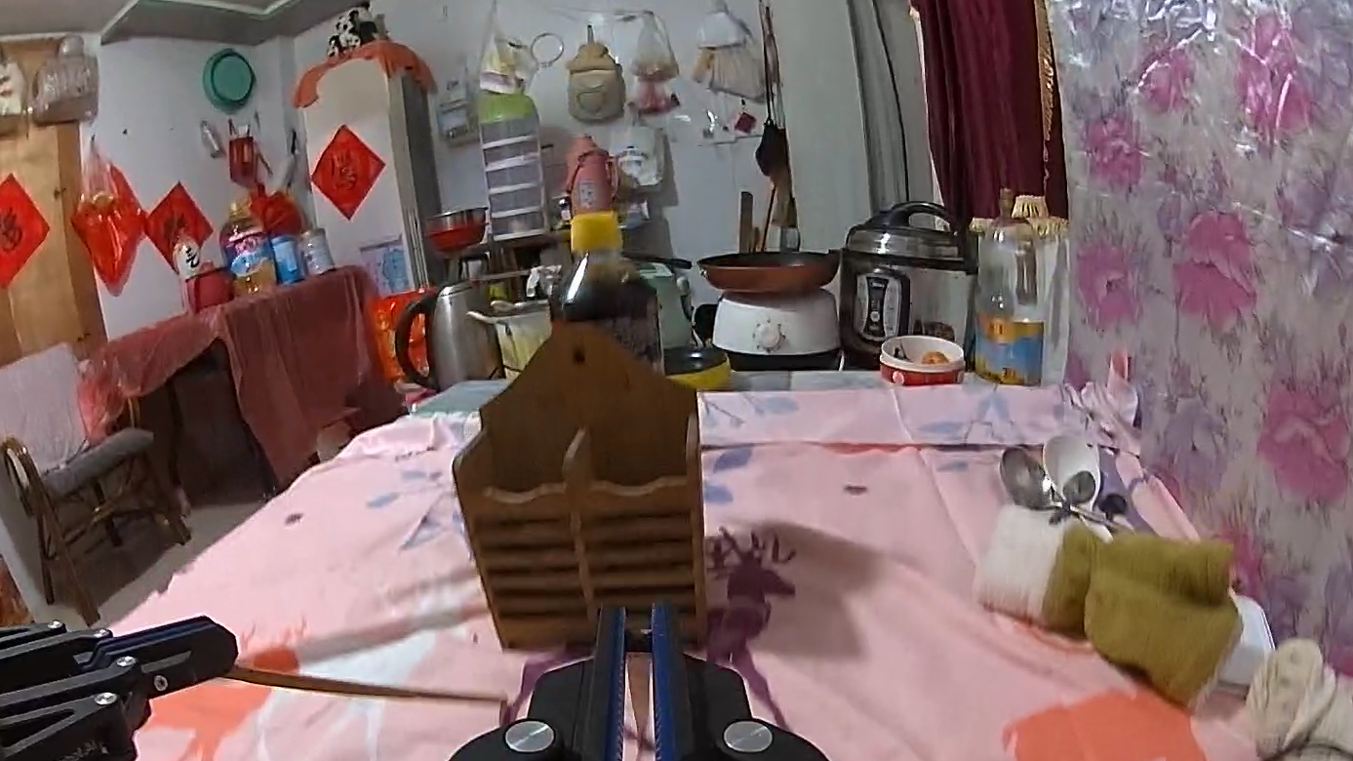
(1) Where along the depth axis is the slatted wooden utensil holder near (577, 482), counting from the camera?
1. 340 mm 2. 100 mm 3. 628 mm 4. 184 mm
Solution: 1
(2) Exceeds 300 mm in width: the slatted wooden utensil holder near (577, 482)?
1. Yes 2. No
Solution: 2
